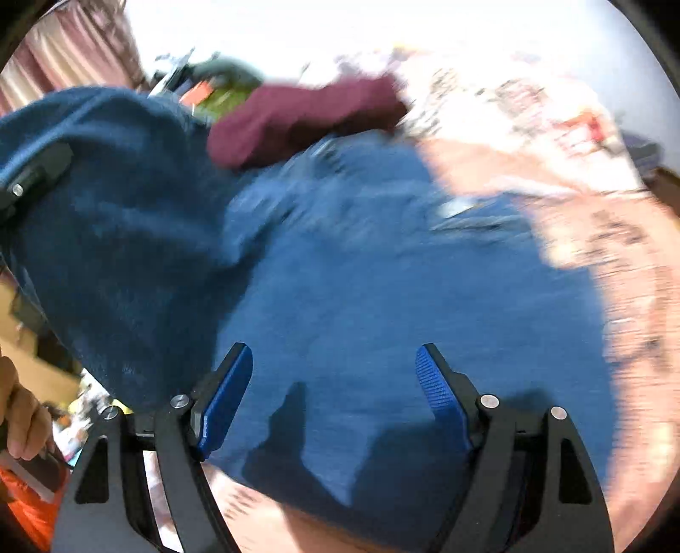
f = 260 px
Operator: So how far away from us is the spot at pixel <350, 312> in this picture, in cm? Tell me briefly.
Robot: Approximately 17.1 centimetres.
Operator: Between the spot at pixel <269, 74> and the spot at pixel <257, 474>, which is at greater depth? Tell me briefly.
Robot: Probably the spot at pixel <269, 74>.
Operator: From the spot at pixel <274, 441>, how far is the spot at pixel <448, 210>, in cm? Tell me briefly.
Robot: About 20.6 centimetres apart.
Operator: Camera-to-spot at pixel <448, 210> range, in cm? Tell me briefly.
Robot: Depth: 18.8 centimetres.
Operator: Checking: how far is the spot at pixel <403, 466> from my camera right now, in cm? Tell me briefly.
Robot: Estimated at 10.8 centimetres.
